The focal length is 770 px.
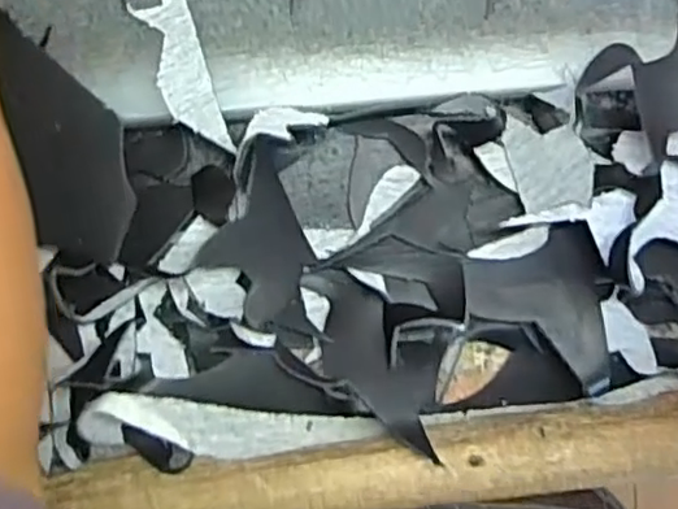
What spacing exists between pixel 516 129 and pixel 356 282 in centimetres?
13.5

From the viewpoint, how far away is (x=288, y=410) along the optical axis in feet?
1.461

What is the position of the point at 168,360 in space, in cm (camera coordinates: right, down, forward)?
(-9.8, 6.1, 44.4)

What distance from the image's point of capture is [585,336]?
447 millimetres

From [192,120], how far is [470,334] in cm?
20.3

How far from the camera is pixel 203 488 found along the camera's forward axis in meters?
0.422

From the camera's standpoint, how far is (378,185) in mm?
474

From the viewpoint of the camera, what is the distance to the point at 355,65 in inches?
17.41

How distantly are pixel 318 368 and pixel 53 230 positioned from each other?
0.574 feet

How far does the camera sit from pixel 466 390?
46.4 centimetres

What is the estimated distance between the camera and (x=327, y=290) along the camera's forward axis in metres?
0.467

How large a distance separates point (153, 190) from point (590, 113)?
10.76 inches

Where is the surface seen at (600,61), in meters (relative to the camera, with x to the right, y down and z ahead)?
(0.149, -0.110, 0.441)

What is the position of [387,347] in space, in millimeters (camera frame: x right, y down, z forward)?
(28, 54, 450)

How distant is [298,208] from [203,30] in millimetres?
116

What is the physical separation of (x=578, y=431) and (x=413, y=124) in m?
0.208

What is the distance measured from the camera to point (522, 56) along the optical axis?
1.455 ft

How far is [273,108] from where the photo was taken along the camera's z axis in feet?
1.421
